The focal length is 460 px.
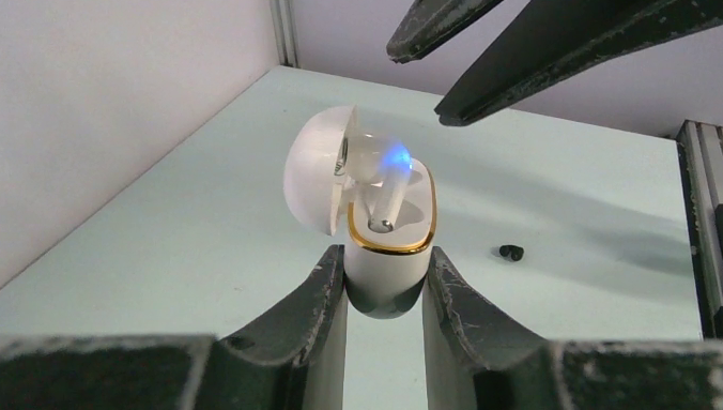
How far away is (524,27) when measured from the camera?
0.123 metres

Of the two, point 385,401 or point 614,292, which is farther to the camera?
point 614,292

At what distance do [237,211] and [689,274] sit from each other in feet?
1.770

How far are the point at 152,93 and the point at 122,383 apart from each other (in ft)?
2.284

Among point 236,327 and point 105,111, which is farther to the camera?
point 105,111

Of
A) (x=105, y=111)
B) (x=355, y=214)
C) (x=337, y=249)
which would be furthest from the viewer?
(x=105, y=111)

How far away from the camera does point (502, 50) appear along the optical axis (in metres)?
0.124

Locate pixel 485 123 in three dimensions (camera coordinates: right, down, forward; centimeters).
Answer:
(19.8, -13.0, 72.1)

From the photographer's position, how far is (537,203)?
580mm

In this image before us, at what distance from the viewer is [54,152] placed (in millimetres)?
548

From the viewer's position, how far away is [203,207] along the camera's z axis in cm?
60.5

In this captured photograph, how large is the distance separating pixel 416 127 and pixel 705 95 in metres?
0.451

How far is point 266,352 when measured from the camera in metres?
0.071

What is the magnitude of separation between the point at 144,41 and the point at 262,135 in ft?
0.649

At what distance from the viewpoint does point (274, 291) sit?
502 mm

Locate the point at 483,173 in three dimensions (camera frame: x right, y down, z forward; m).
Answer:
(0.170, -0.043, 0.628)

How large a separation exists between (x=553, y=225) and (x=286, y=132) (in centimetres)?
41.7

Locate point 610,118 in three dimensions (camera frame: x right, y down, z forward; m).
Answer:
(0.424, -0.148, 0.750)

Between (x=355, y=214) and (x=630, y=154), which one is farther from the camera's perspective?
(x=630, y=154)

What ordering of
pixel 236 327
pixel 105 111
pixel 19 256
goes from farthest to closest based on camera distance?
pixel 105 111 → pixel 19 256 → pixel 236 327

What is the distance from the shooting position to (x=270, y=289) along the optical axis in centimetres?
50.4

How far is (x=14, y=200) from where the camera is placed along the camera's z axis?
1.715ft

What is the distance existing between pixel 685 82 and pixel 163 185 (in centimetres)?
78.4
